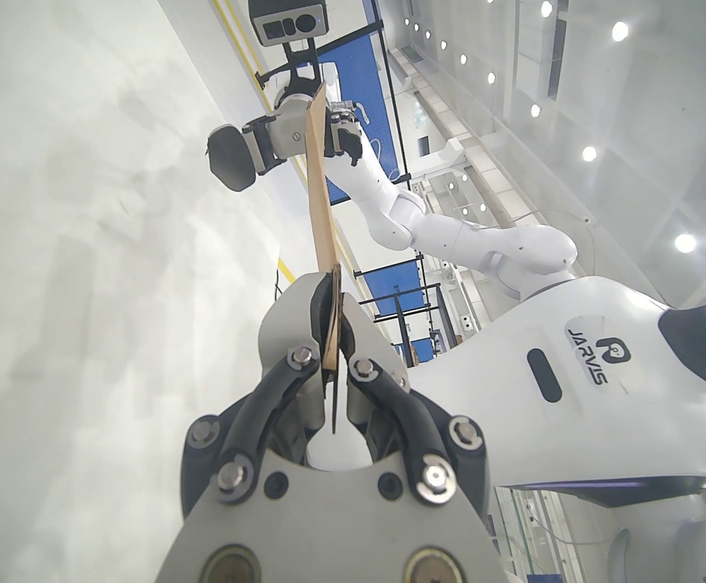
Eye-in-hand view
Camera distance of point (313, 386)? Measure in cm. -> 8.7
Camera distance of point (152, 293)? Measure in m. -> 0.262
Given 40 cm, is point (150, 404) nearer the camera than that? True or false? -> true
